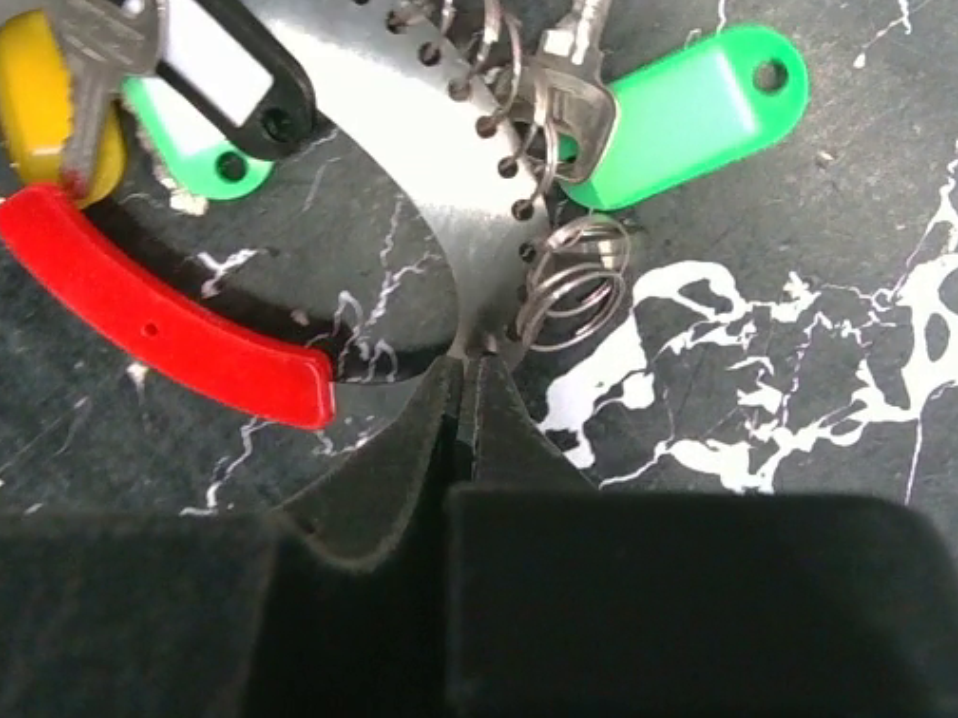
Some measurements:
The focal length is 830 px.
If this photo were flipped top to bottom, which half would the yellow key at [29, 78] appear in, left or right?

left

Is it false that the yellow key at [29, 78] sits left of the photo's centre?

no

